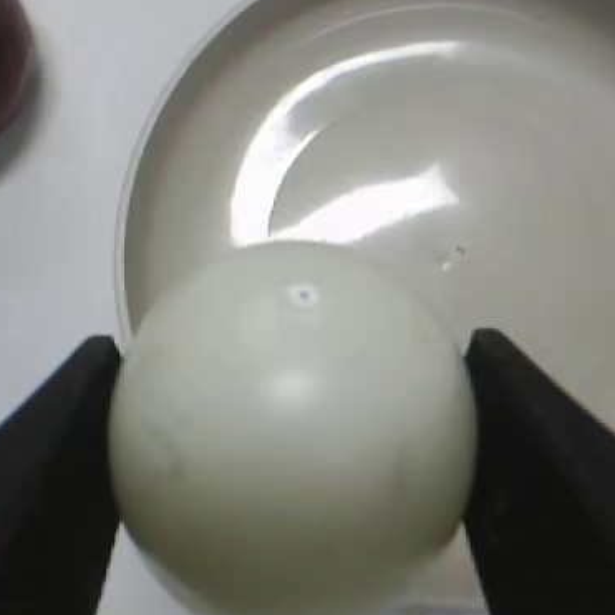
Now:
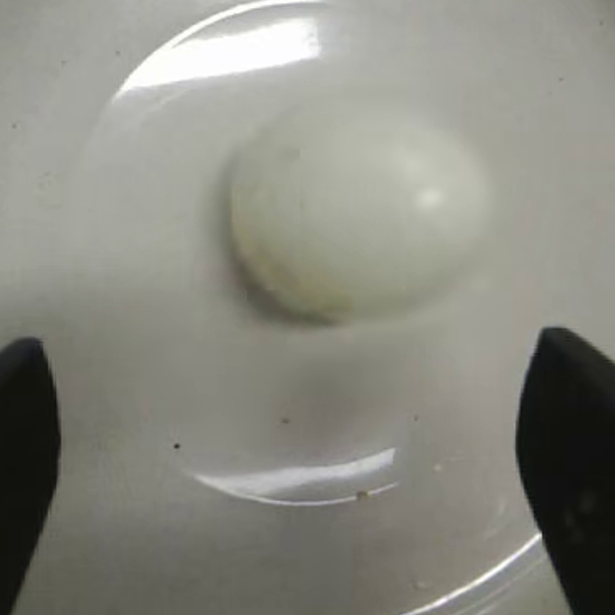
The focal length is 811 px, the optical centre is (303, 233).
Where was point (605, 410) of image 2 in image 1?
on the gripper
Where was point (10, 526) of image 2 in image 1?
on the gripper
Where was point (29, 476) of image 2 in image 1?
on the gripper
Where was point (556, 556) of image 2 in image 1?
on the gripper
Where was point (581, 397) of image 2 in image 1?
on the gripper
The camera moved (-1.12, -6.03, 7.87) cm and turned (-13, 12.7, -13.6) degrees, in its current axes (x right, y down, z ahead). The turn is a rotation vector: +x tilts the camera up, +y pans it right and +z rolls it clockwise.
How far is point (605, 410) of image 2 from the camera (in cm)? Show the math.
In image 1: it moves with the camera, so can't triangulate
Depth ≈ 9.6 cm
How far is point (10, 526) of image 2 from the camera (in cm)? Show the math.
In image 1: it moves with the camera, so can't triangulate
Depth ≈ 10.2 cm
